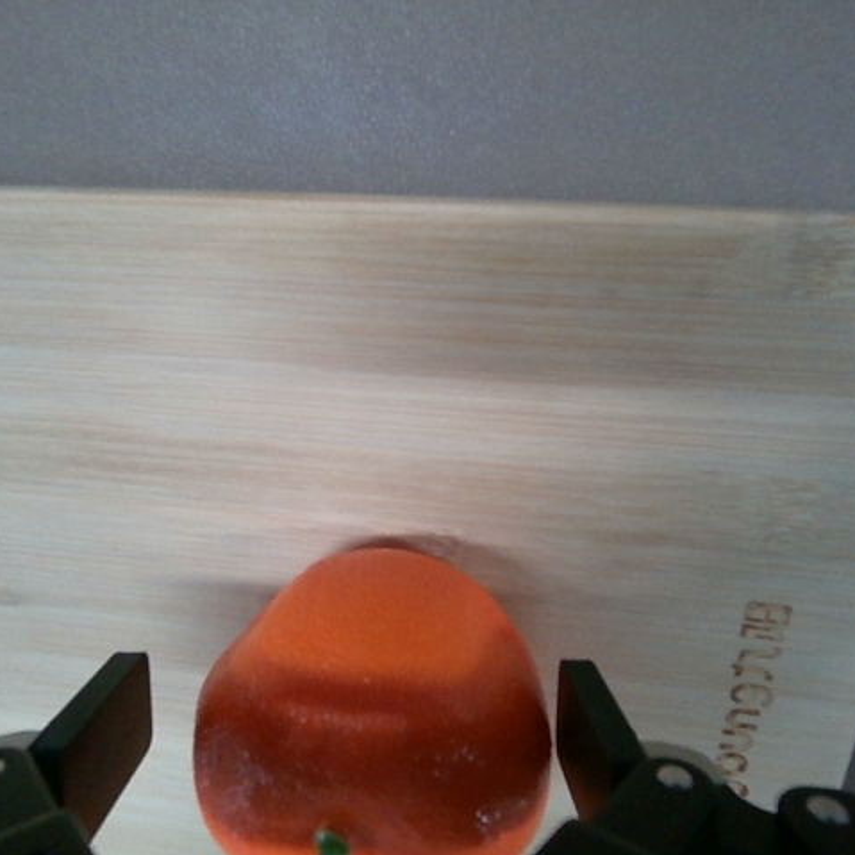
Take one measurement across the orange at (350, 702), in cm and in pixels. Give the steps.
Real span: about 6.7 cm
Edges: (199, 702), (543, 702)
Apparent span = 543 - 199 = 344 px
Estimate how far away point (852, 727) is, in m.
0.166
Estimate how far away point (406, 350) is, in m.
0.152
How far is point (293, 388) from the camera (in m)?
0.159
